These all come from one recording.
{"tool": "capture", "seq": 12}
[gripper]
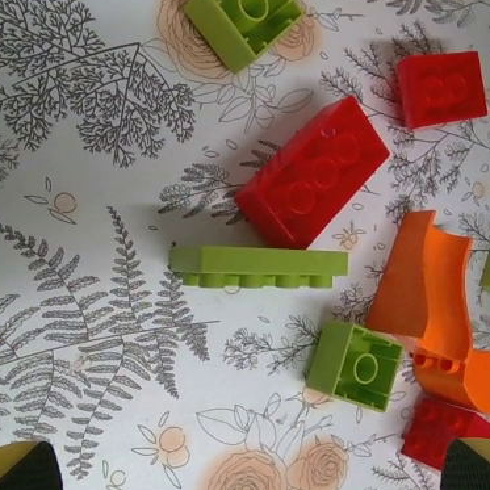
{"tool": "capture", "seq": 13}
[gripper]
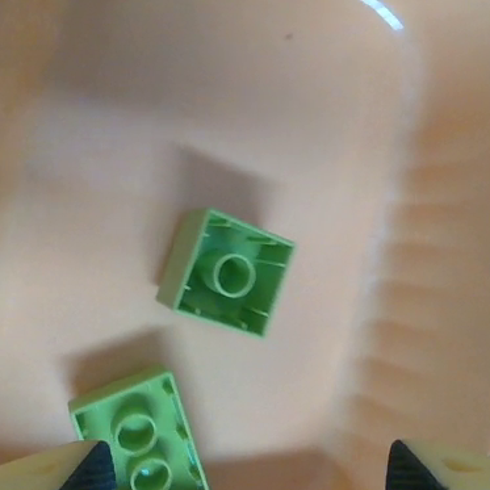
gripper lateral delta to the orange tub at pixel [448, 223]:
Right by 7 cm.
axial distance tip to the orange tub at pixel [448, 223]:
11 cm.
